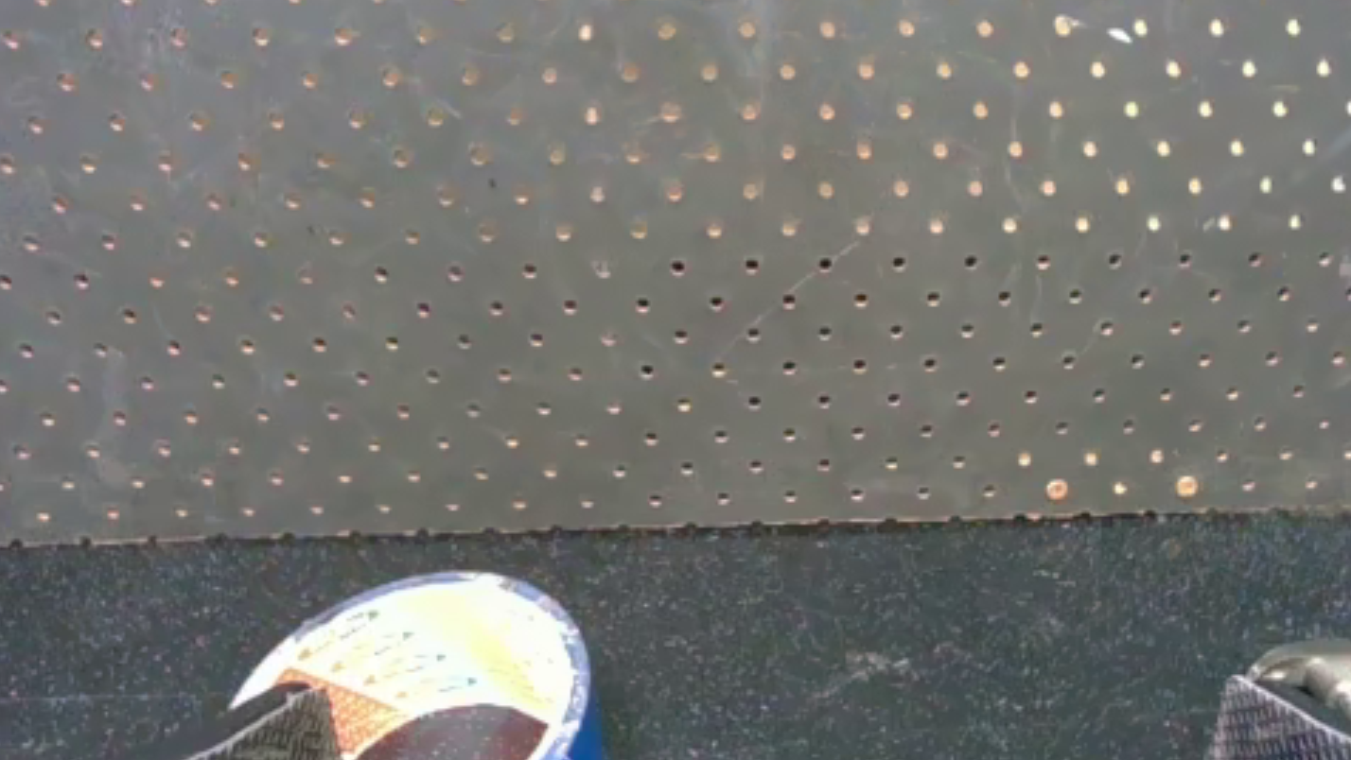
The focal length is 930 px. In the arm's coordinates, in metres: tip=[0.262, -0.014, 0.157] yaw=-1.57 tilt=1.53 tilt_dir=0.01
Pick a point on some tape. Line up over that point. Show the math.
Tape: pixel (429, 727)
Spot straight below the gripper: below the image
Offset right in the image ~ -0.110 m
Offset up in the image ~ 0.123 m
Image right, in the arm's axes = (cos(yaw), sin(yaw)) = (cos(-1.57), sin(-1.57)) = (0.001, -1.000)
Image up, in the arm's axes = (-sin(yaw), cos(yaw)) = (1.000, 0.001)
Move = offset right * image right + offset up * image up = -0.110 * (0.001, -1.000) + 0.123 * (1.000, 0.001) = (0.123, 0.110) m
New position = tip + move = (0.262, -0.014) + (0.123, 0.110) = (0.385, 0.096) m
Length of the move = sqrt(0.123**2 + 0.110**2) = 0.165 m
Lined up already (within 0.02 m)? 0.165 >= 0.02, so no
